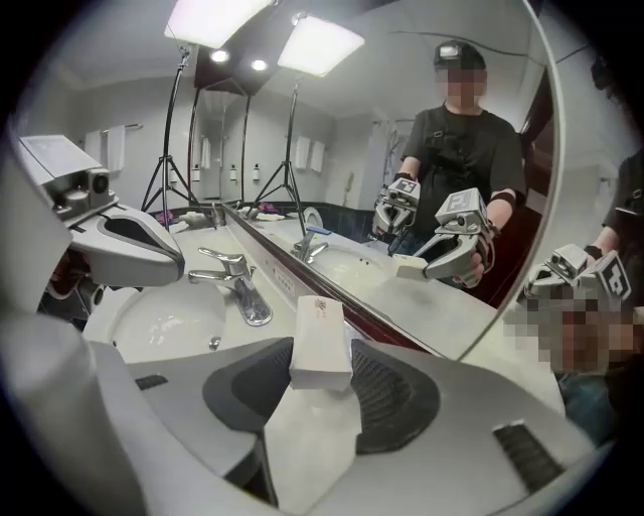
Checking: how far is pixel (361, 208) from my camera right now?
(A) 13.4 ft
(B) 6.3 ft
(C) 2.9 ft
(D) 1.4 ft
(B) 6.3 ft
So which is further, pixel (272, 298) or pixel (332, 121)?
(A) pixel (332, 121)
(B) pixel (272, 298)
(A) pixel (332, 121)
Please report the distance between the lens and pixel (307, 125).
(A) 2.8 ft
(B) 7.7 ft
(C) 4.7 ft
(C) 4.7 ft
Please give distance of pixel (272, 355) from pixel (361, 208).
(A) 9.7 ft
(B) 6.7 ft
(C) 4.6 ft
(B) 6.7 ft
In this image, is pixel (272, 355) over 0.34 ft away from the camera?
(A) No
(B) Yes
(A) No
